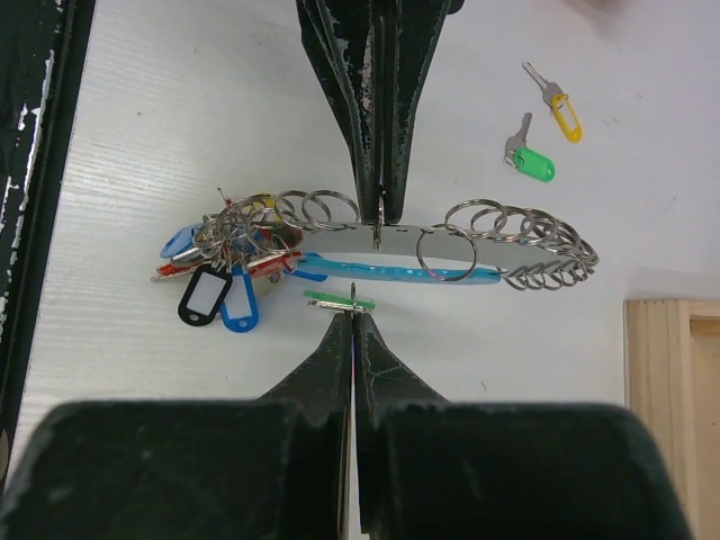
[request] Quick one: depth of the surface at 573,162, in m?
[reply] about 0.412 m
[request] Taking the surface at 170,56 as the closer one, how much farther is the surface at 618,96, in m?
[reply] about 0.168 m
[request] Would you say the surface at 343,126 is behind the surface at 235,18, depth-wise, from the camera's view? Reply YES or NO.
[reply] NO
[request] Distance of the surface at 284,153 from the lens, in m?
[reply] about 0.303 m
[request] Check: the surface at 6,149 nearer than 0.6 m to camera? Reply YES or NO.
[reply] YES
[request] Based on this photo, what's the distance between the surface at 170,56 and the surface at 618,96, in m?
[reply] about 0.425 m
